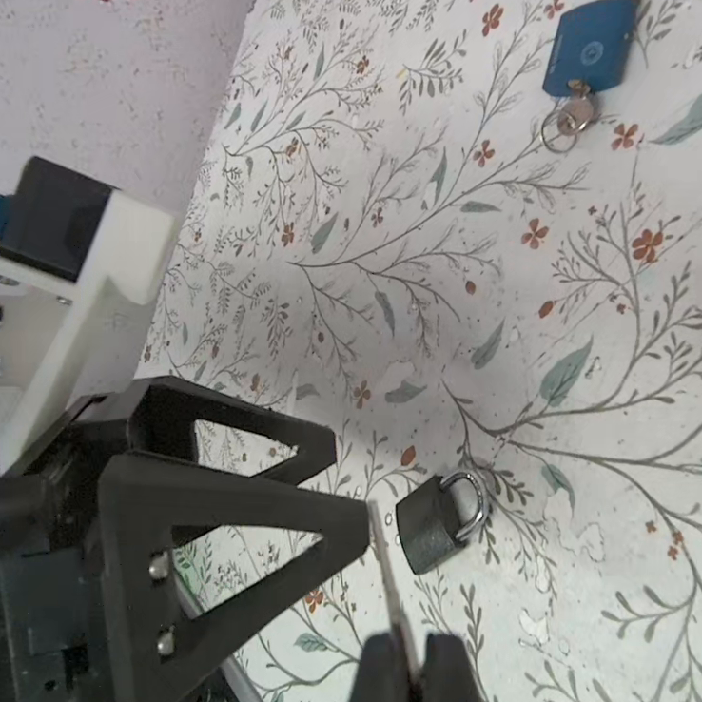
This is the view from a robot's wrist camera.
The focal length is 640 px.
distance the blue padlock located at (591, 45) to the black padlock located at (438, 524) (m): 0.21
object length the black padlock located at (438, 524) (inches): 2
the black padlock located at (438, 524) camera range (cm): 28
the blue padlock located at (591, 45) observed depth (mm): 278
